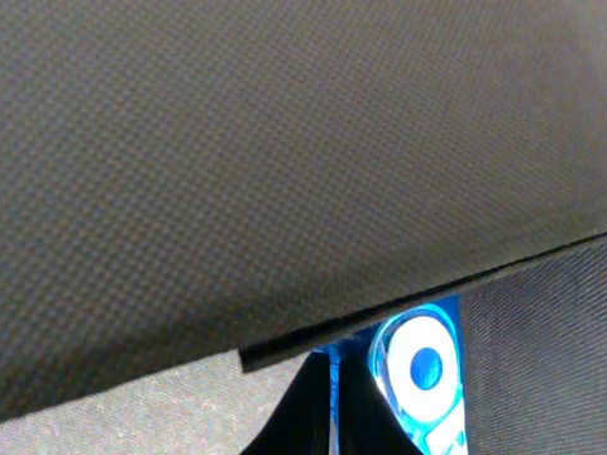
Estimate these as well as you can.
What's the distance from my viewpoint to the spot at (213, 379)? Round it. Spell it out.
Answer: Thirteen centimetres.
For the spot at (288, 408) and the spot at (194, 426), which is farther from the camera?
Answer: The spot at (194, 426).
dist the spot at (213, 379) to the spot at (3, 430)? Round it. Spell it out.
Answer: Five centimetres.
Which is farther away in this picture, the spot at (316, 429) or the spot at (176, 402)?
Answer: The spot at (176, 402).
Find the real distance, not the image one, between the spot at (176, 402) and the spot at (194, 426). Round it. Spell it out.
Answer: One centimetre.
